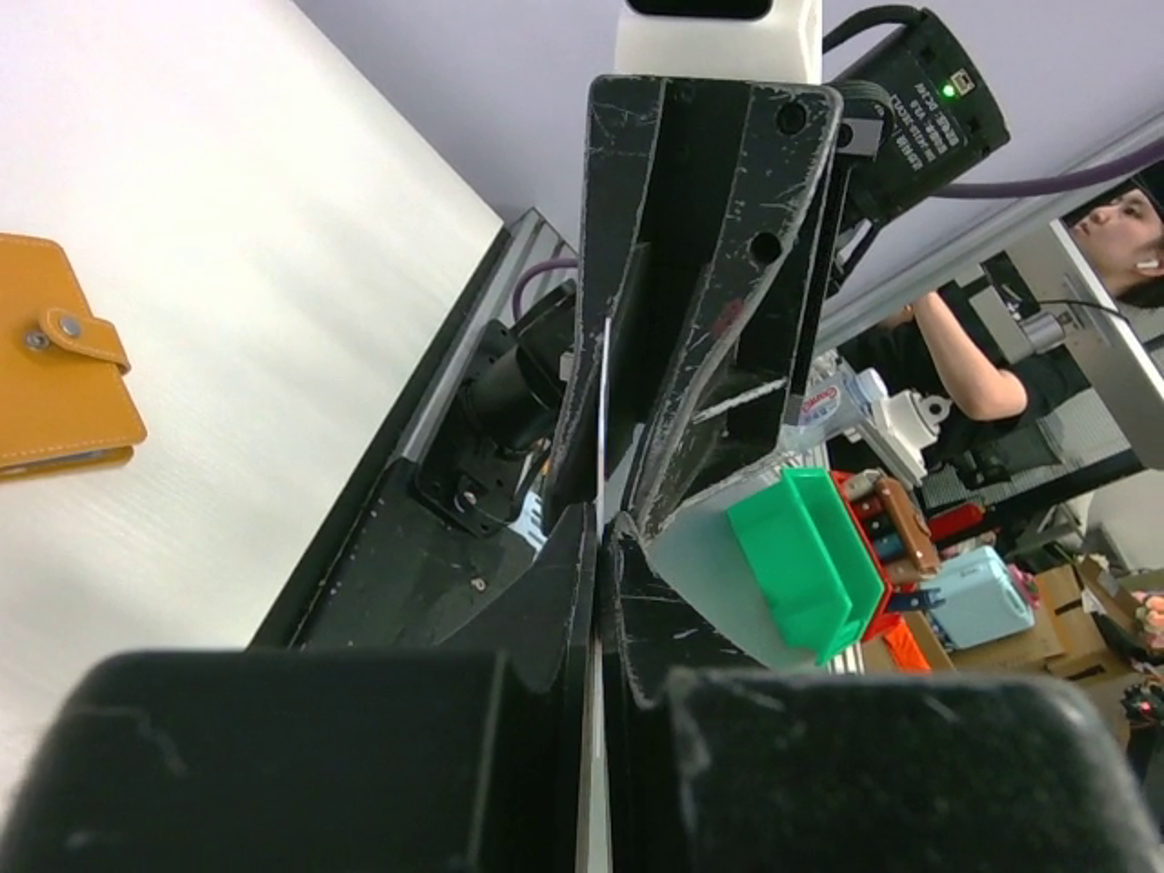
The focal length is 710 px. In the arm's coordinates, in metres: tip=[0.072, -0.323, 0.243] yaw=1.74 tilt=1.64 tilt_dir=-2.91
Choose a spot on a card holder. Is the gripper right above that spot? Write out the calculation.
Card holder: pixel (70, 417)
Where the gripper would land: (160, 794)
Offset right in the picture ≈ -0.097 m
Offset up in the picture ≈ 0.115 m
Picture right, in the arm's axes = (cos(yaw), sin(yaw)) = (cos(1.74), sin(1.74)) = (-0.168, 0.986)
Picture up, in the arm's axes = (-sin(yaw), cos(yaw)) = (-0.986, -0.168)
Move = offset right * picture right + offset up * picture up = -0.097 * (-0.168, 0.986) + 0.115 * (-0.986, -0.168) = (-0.097, -0.115) m
Goal = tip + move = (0.072, -0.323) + (-0.097, -0.115) = (-0.025, -0.438) m
Length of the move = sqrt((-0.097)^2 + (-0.115)^2) = 0.150 m
Lined up (within 0.02 m)? 0.150 >= 0.02, so no
